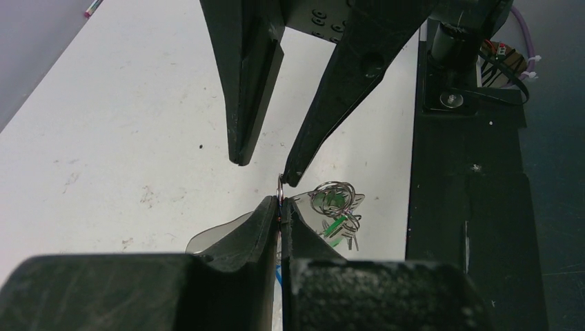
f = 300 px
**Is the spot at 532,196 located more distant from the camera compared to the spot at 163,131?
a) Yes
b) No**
b

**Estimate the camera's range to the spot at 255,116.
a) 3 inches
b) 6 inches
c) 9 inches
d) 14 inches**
b

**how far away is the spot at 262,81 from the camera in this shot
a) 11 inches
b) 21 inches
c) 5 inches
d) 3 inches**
c

